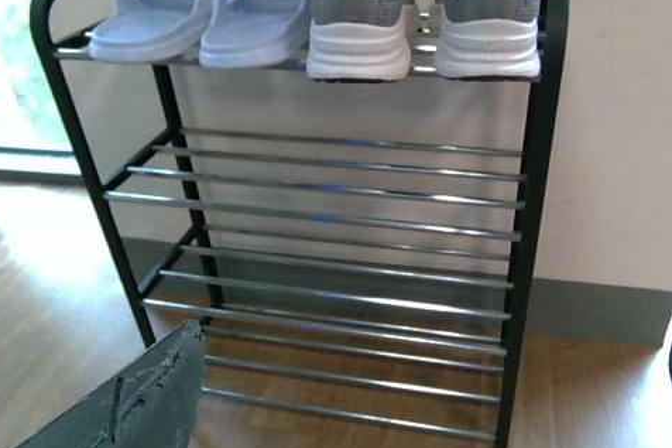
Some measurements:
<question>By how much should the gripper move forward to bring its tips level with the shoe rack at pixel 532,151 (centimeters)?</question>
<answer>Approximately 38.4 centimetres</answer>
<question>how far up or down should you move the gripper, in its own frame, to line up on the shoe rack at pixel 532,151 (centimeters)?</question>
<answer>Down 13.2 centimetres</answer>
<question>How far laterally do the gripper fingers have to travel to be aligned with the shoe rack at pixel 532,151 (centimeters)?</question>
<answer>Right 11.6 centimetres</answer>
